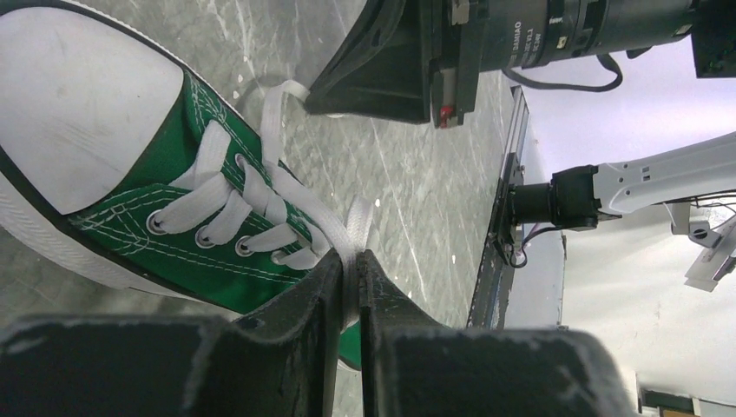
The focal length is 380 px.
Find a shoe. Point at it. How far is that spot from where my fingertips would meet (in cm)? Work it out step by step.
Where the fingertips would meet: pixel (351, 255), depth ≈ 14.9 cm
Shoe: pixel (152, 195), depth ≈ 12.4 cm
Forward = object depth - fingertip depth = 12.4 - 14.9 = -2.5 cm
Right of the fingertips ≈ -6.6 cm
Down from the fingertips ≈ -2.3 cm
Total distance = √(forward² + right² + down²) = √((-2.5)² + (-6.6)² + (-2.3)²) = 7.4 cm
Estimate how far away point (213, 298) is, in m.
0.15
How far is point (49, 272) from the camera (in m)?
0.14
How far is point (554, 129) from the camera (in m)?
0.80
